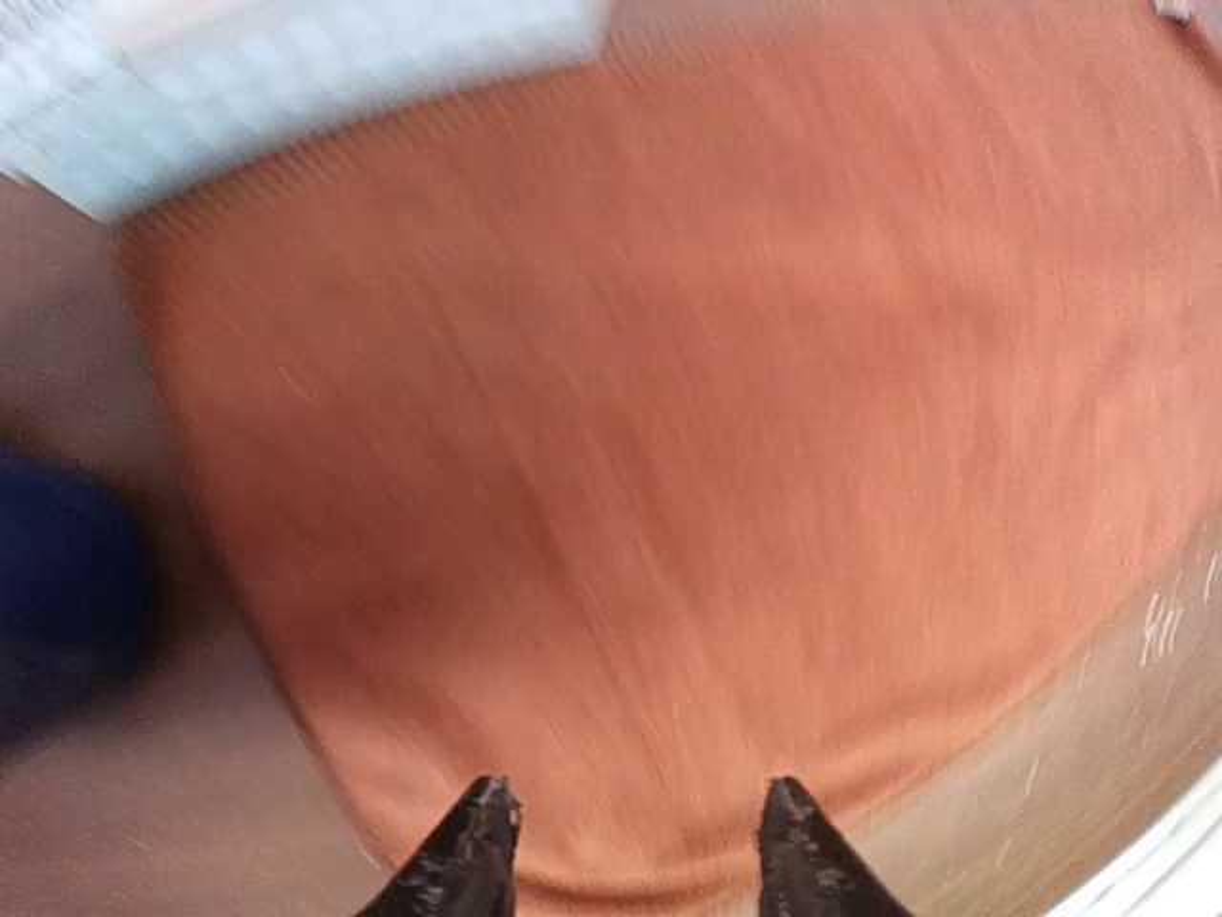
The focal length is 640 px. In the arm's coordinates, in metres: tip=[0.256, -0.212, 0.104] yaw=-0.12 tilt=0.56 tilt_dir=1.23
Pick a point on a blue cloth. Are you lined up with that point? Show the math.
Blue cloth: at (100, 577)
Spot straight below the gripper: (589, 691)
Gap right in the picture ≈ -0.149 m
Gap up in the picture ≈ 0.028 m
Picture right, in the arm's axes = (cos(yaw), sin(yaw)) = (cos(-0.12), sin(-0.12)) = (0.993, -0.120)
Picture up, in the arm's axes = (-sin(yaw), cos(yaw)) = (0.120, 0.993)
Move = gap right · picture right + gap up · picture up = -0.149 · (0.993, -0.120) + 0.028 · (0.120, 0.993) = (-0.145, 0.046) m
New position = tip + move = (0.256, -0.212) + (-0.145, 0.046) = (0.111, -0.166) m
Distance to move = √((-0.145)² + 0.046²) = 0.152 m
Lined up (within 0.02 m)? 0.152 ≥ 0.02, so no
